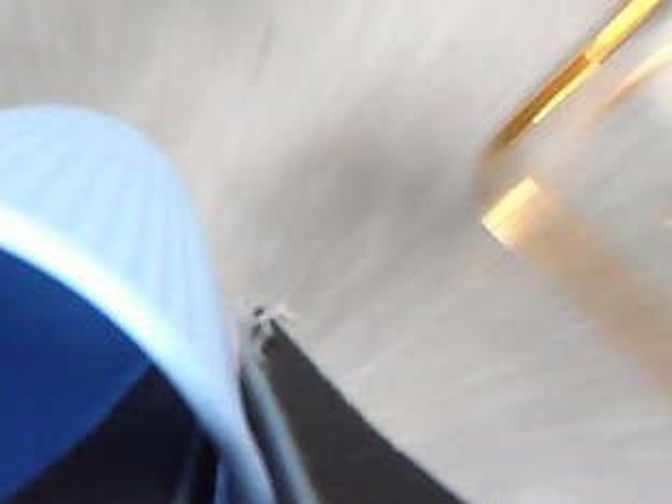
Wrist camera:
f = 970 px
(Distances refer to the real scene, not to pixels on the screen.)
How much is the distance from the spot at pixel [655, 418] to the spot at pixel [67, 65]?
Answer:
approx. 20.2cm
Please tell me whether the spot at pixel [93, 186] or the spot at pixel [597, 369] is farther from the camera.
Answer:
the spot at pixel [597, 369]
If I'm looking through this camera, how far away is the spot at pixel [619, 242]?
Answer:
approx. 28.8cm
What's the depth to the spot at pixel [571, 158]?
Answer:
approx. 28.9cm
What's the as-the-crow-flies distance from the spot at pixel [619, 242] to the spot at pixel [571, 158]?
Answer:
approx. 2.7cm
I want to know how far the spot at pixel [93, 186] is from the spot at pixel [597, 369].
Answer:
approx. 16.9cm
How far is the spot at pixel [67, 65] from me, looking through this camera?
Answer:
approx. 29.9cm
